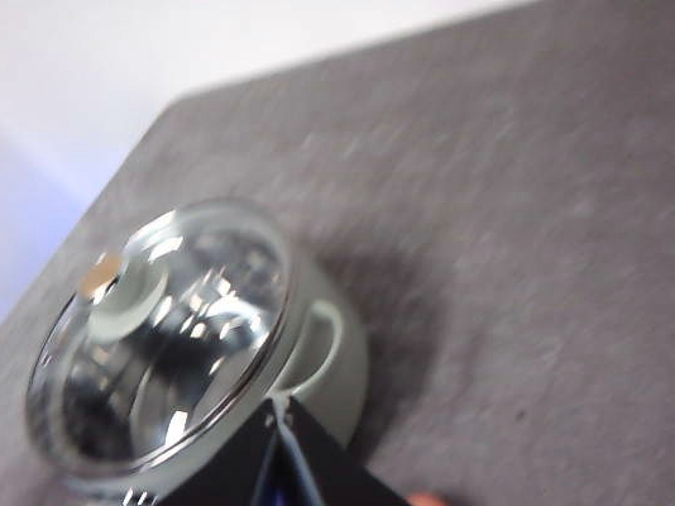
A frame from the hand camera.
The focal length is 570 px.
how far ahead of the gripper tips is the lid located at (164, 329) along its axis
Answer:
34.0 cm
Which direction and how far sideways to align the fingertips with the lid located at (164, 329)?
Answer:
Left by 10.0 cm
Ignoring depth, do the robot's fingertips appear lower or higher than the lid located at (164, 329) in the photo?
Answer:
Lower
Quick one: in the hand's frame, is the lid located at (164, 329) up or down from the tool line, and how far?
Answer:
Down by 13.0 cm
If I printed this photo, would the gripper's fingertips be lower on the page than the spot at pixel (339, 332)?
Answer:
Yes
